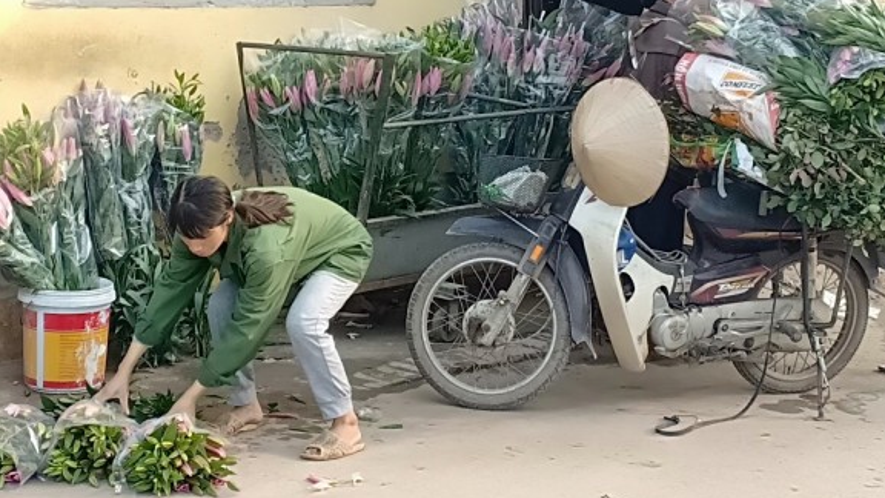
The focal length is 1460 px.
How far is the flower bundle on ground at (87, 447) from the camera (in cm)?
483.2
